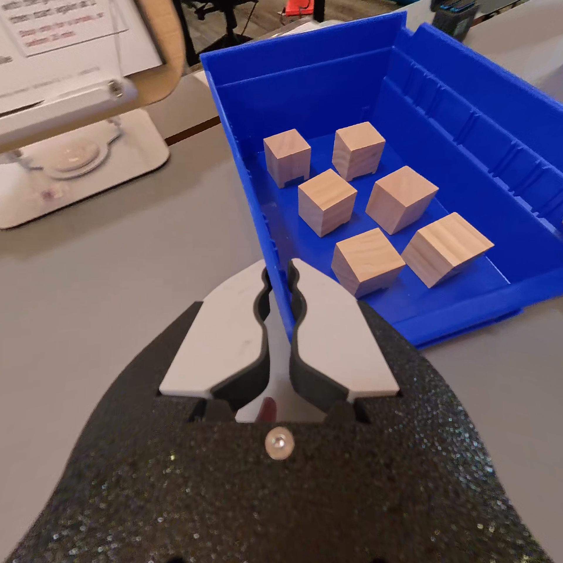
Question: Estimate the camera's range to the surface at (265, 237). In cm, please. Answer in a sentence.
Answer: In this image, the depth of the surface at (265, 237) is roughly 13.0 cm.

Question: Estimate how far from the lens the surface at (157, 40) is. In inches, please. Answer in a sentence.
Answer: Seen from the camera, the surface at (157, 40) lies at a depth of 8.3 in.

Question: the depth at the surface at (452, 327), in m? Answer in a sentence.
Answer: The estimated depth of the surface at (452, 327) from the camera is 0.138 m.

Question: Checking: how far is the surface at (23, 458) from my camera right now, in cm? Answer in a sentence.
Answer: The z-distance from the camera to the surface at (23, 458) is 17.2 cm.

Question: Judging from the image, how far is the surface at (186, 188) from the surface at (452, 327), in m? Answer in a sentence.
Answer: Measured in 3D, the distance from the surface at (186, 188) to the surface at (452, 327) is 0.303 m.

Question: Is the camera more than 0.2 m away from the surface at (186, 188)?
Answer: Yes

